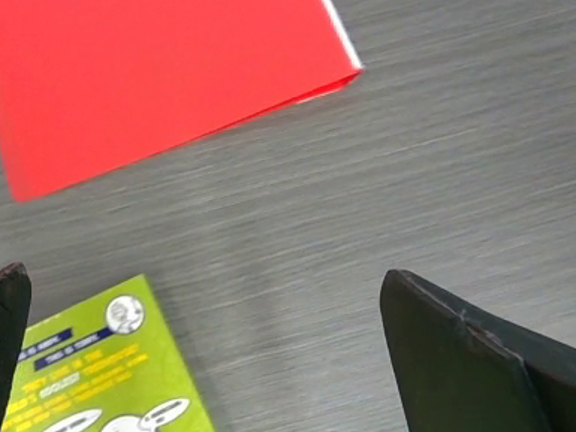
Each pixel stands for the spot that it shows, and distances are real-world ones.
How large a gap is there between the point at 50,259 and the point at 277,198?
0.500 feet

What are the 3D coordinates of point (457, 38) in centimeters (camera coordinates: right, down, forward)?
(11.7, -12.4, 42.1)

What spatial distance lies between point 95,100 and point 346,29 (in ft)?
0.597

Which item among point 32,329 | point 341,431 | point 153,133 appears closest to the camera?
point 32,329

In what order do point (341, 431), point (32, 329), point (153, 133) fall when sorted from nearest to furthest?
point (32, 329) → point (341, 431) → point (153, 133)

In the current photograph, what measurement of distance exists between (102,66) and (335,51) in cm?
16.0

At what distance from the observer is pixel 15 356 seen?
13.5 centimetres

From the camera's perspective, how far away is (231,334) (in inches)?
14.25

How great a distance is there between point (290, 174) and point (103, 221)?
126 mm

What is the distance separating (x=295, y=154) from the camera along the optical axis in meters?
0.392

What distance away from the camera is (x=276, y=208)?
0.382 metres

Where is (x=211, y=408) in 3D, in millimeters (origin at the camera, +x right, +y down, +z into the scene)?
(-46, 116, 351)

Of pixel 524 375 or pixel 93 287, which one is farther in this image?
pixel 93 287

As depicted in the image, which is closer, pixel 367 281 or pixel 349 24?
pixel 367 281

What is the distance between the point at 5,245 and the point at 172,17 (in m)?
0.193

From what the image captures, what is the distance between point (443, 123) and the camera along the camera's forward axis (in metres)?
0.405

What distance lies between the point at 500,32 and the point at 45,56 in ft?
1.046

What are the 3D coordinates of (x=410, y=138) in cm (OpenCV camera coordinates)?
(8.0, -5.2, 40.1)

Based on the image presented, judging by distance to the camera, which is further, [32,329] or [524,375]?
[32,329]

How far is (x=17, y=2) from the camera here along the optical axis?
40.2 centimetres

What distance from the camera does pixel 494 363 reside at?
9.7cm

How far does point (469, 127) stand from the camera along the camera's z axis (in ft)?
1.330

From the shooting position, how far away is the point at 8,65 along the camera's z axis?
0.392 metres
